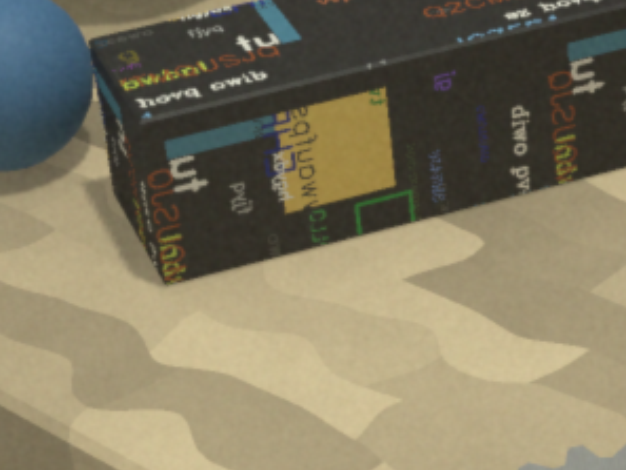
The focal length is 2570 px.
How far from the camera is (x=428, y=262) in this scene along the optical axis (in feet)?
1.790

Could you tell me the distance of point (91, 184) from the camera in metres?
0.591

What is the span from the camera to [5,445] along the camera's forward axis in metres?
0.525

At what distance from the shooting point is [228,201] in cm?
54.3

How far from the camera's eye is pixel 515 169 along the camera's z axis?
0.562 metres

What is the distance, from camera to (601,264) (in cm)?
53.8
